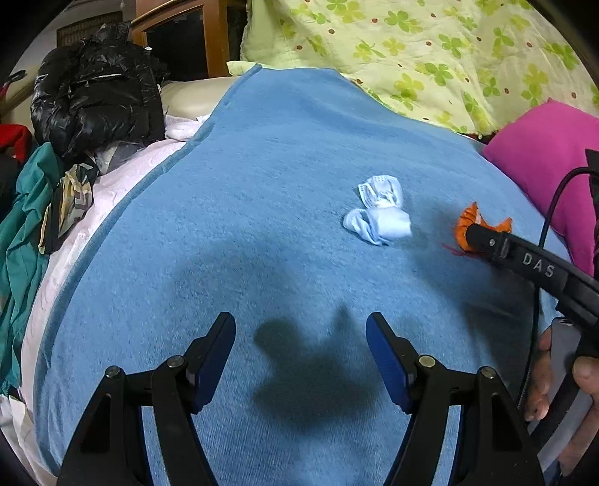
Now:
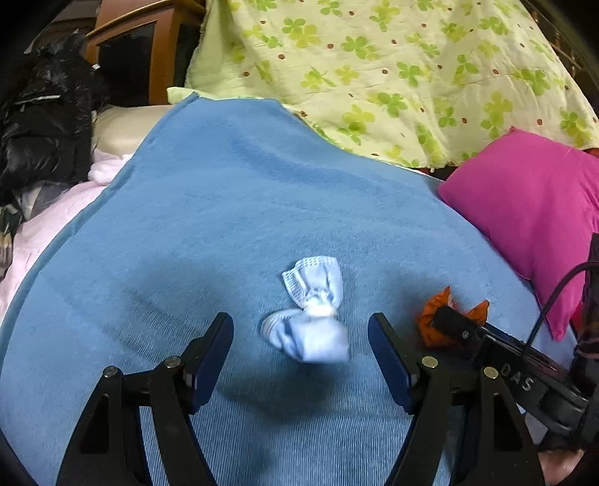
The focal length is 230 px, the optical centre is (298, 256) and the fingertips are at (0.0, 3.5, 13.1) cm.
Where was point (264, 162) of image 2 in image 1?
[330, 118]
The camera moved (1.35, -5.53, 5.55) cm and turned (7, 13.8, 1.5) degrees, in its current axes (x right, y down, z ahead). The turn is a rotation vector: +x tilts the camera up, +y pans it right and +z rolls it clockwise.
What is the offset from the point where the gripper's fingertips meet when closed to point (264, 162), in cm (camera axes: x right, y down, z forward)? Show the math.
In image 1: (330, 118)
Lens distortion: too large to triangulate
Depth ≈ 31.5 cm
Right of the camera ≈ -5.1 cm
Down from the camera ≈ -13.8 cm
From the fingertips = (right, down, depth) - fingertips = (-5.1, -13.8, 31.5) - (0.0, 3.5, 13.1) = (-5.1, -17.3, 18.4) cm
Between the fingers? no
